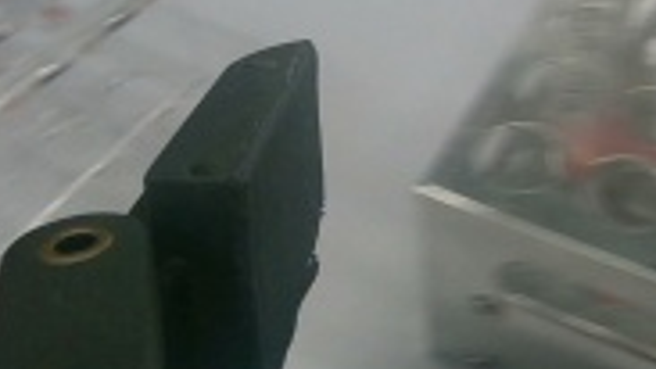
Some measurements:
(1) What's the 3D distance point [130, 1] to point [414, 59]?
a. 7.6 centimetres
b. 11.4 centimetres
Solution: b. 11.4 centimetres
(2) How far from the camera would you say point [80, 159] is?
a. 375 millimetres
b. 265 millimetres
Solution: b. 265 millimetres
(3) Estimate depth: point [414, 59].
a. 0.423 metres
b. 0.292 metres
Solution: b. 0.292 metres
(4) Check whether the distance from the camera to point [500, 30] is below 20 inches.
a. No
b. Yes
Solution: b. Yes
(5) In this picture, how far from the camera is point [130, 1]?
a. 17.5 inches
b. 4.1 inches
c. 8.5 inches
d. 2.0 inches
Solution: c. 8.5 inches
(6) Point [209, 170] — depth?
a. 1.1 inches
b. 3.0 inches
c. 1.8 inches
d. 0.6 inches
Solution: b. 3.0 inches
